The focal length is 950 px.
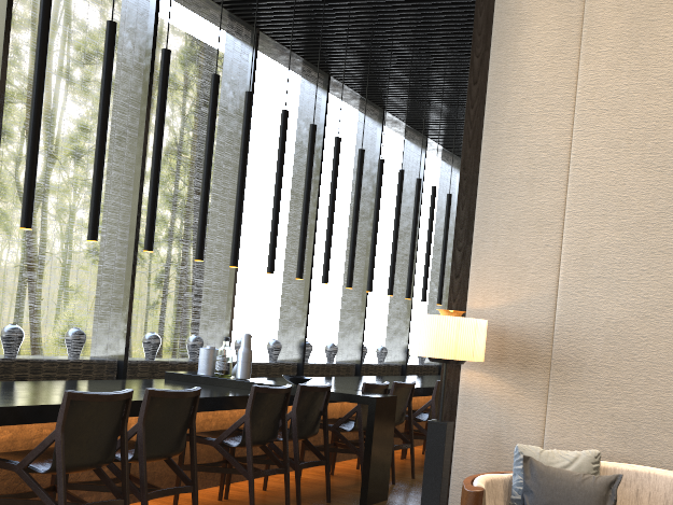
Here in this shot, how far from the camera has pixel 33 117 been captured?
203 inches

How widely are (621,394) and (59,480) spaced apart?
2.68 meters

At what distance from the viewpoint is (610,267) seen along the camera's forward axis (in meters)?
4.70

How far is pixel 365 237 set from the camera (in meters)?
11.8

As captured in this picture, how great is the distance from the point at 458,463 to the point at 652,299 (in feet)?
4.29

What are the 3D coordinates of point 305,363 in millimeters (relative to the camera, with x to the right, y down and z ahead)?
(-346, 1232, 10556)

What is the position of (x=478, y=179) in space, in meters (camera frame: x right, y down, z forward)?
(0.75, -0.39, 5.07)

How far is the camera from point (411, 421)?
26.1 ft

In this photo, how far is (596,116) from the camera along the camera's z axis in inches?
190

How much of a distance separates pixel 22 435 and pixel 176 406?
86cm

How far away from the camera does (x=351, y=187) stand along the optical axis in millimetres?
12003

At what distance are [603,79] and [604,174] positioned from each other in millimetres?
485

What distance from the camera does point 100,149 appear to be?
5617 mm

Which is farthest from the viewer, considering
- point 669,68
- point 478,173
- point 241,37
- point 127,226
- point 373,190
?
point 373,190

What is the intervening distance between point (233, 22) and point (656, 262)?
18.3ft

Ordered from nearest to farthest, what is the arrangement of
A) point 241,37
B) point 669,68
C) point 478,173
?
point 669,68, point 478,173, point 241,37

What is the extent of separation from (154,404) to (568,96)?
2620 mm

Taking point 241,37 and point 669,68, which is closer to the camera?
point 669,68

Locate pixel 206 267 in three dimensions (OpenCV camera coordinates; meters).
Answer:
(-1.18, 0.14, 8.77)

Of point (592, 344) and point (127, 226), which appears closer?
point (592, 344)

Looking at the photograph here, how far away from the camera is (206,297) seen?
8.79m

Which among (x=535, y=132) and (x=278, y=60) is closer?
(x=535, y=132)

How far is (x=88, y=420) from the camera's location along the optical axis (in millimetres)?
4395
